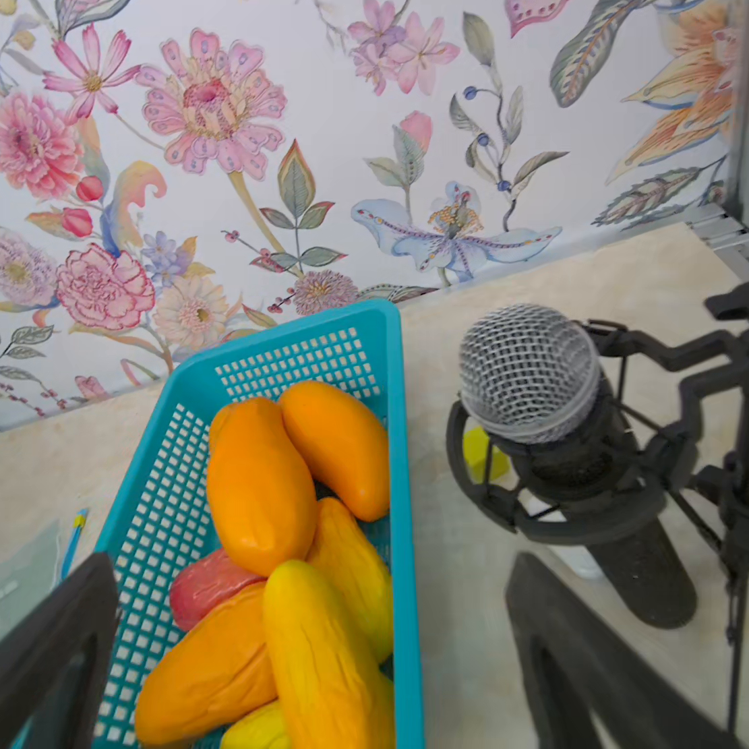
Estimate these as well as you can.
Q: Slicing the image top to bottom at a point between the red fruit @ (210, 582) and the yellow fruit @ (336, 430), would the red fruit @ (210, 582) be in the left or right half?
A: Left.
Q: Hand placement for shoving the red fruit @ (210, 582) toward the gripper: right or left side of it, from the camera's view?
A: Left.
